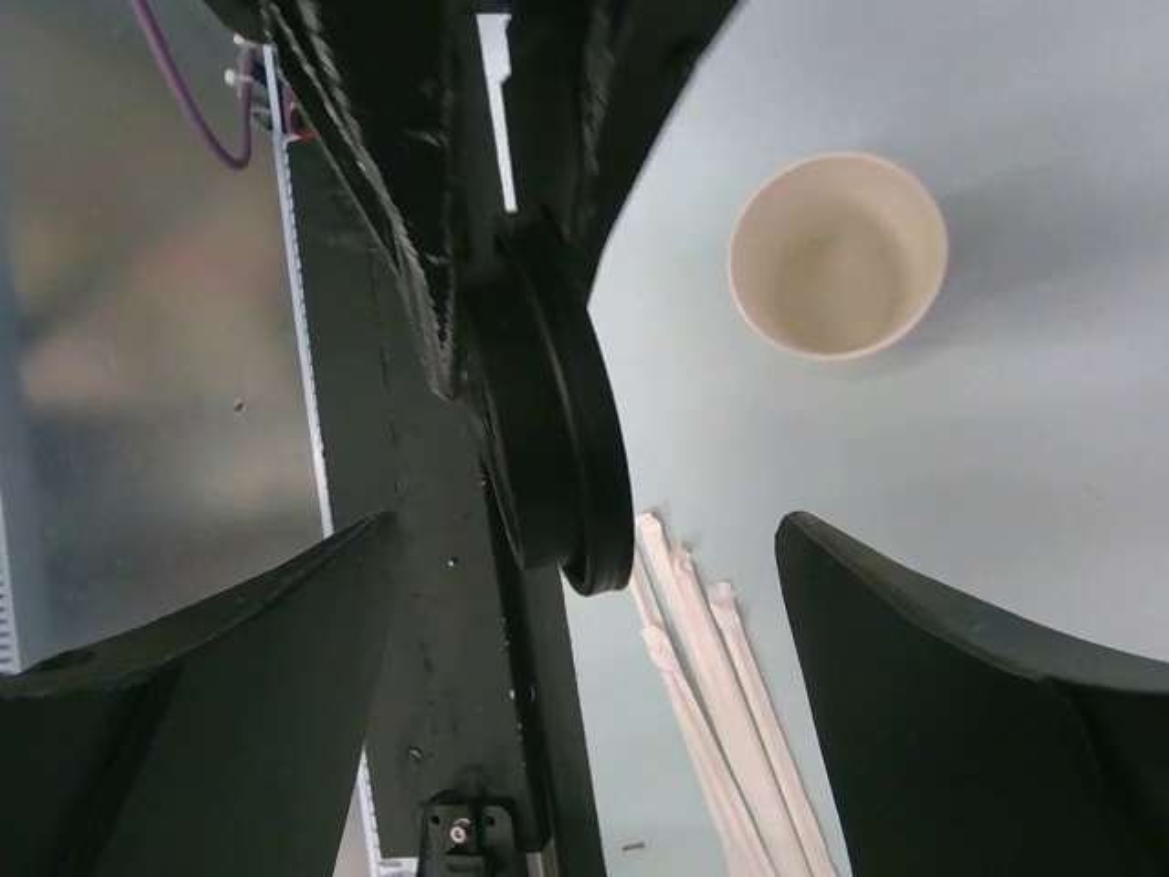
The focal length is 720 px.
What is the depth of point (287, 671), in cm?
9.6
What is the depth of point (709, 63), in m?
0.41
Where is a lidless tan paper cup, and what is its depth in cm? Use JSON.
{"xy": [839, 253], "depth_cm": 38.0}
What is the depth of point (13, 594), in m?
0.61
